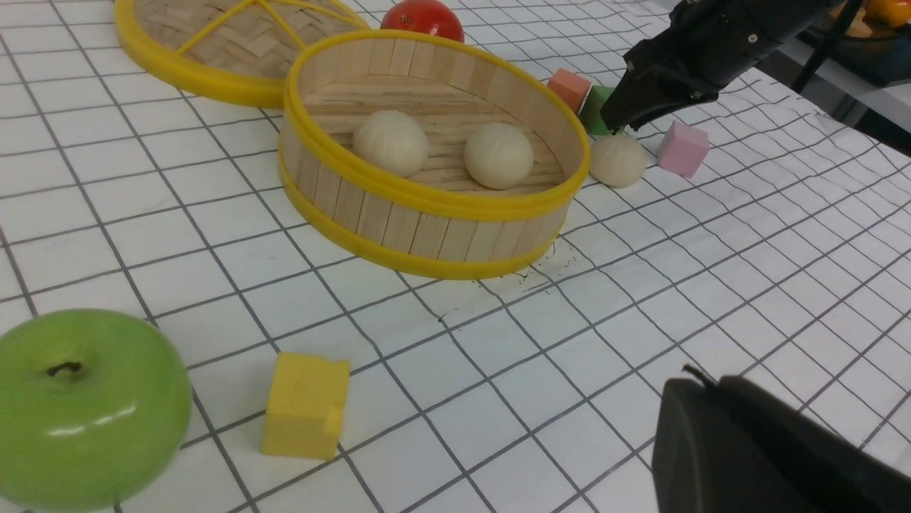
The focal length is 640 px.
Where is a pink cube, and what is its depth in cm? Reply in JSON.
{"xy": [685, 144], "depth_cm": 60.4}
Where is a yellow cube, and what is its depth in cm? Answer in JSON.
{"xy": [308, 394], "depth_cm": 29.6}
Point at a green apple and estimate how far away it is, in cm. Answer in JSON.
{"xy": [96, 396], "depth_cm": 23.4}
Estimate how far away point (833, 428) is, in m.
0.422
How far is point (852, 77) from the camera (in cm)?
118.5
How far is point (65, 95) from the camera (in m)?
0.452
